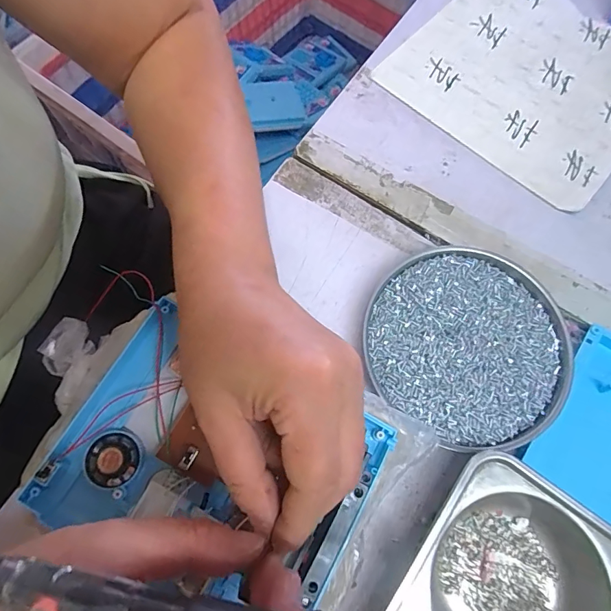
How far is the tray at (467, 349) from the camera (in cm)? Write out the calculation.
Edges: (363, 349), (573, 349)
True span ≈ 14.3 cm
Span in pixels = 573 - 363 = 210 px
Focal length ≈ 430 px
Depth = focal length · true span / span in pixels = 430 · 14.3 / 210 = 29.3 cm
